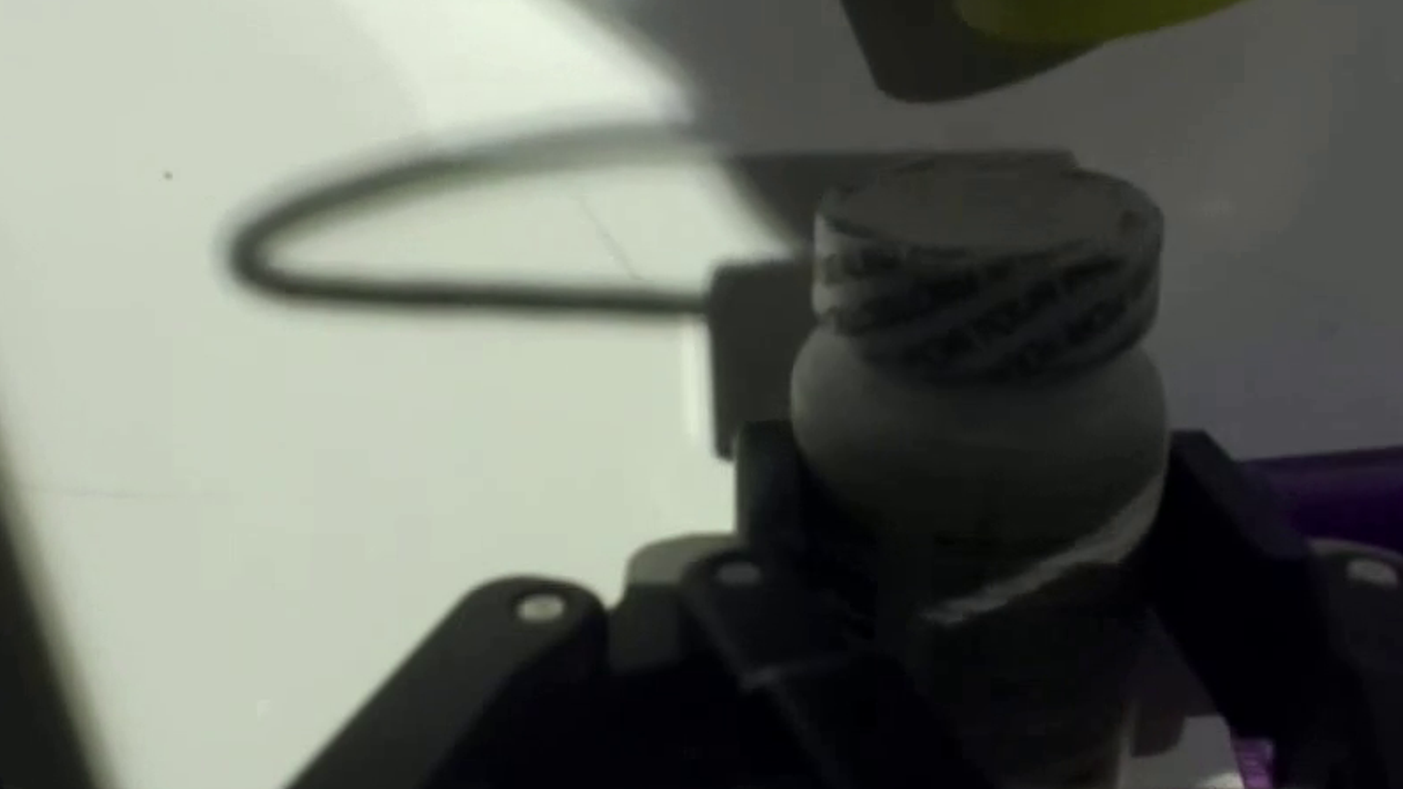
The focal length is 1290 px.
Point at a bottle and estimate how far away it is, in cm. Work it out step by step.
Pixel: (975, 381)
Endpoints: (808, 469), (1164, 469)
Span in the image = 1164 - 808 = 356 px
True span ≈ 4.0 cm
Depth = focal length · true span / span in the image = 1290 · 4.0 / 356 = 14.5 cm
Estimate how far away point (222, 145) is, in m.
0.187
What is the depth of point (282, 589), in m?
0.225
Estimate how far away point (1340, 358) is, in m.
0.182
